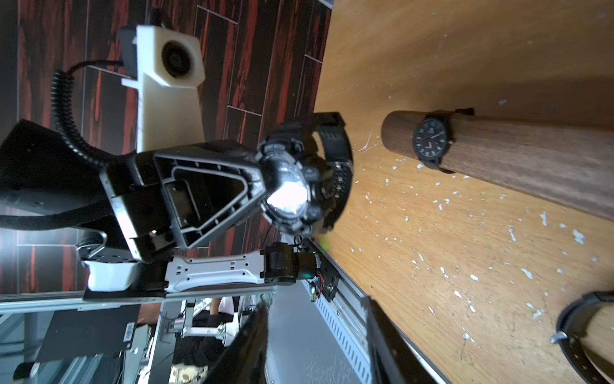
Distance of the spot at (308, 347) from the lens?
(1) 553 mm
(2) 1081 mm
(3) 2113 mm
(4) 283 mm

1

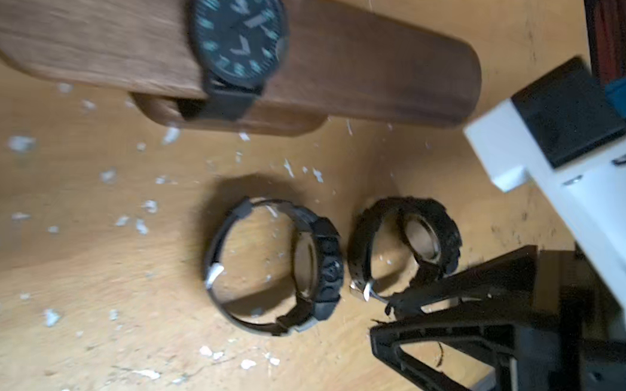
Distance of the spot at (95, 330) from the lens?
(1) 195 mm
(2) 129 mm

1

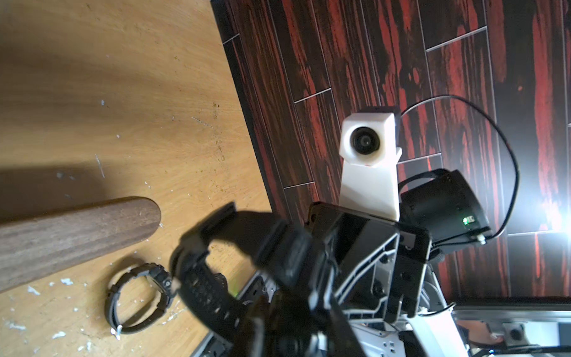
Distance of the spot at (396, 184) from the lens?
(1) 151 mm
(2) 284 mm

1

